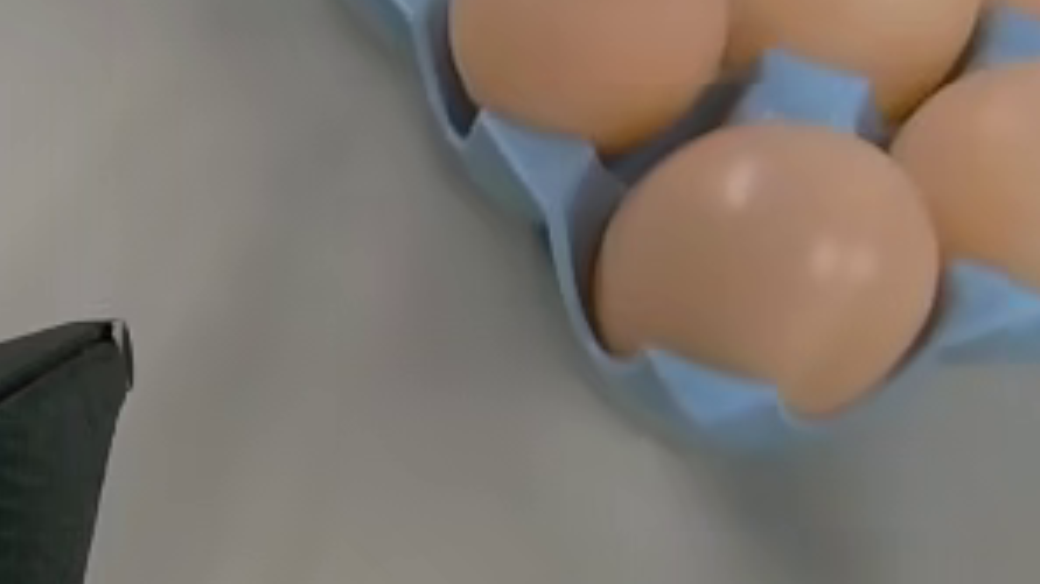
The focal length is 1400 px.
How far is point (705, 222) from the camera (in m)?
0.181
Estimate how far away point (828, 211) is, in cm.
17.8
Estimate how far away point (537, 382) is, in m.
0.206
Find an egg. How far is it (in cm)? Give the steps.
Location: (775, 253)
Opposite edges: (619, 207), (932, 309)
Size in pixels = √((932 - 619)² + (309 - 207)²) = 329 px
True size ≈ 4.3 cm
Distance = focal length × true size / size in pixels = 1400 × 4.3 / 329 = 18.3 cm
